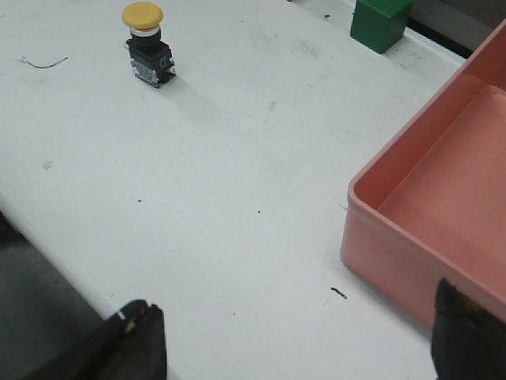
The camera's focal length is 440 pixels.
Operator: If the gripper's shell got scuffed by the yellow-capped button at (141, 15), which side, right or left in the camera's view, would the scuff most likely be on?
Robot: left
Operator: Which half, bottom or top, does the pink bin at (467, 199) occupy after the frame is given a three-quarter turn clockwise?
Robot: top
